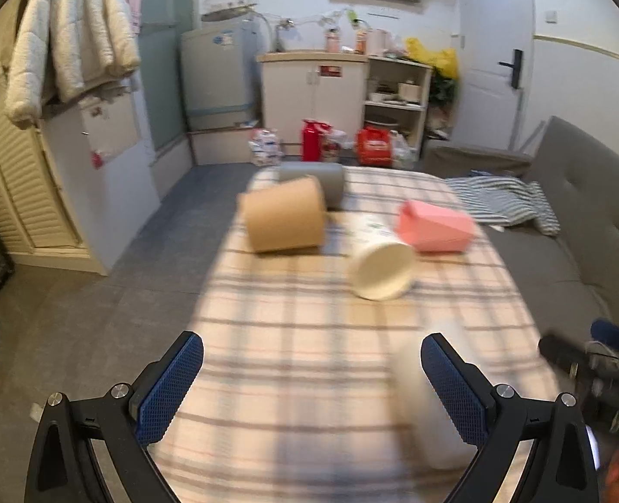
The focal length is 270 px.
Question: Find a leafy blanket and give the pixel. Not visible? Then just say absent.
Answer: absent

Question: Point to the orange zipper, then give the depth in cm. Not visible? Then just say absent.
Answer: absent

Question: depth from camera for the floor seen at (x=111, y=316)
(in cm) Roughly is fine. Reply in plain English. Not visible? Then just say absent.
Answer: I'd say 83 cm.

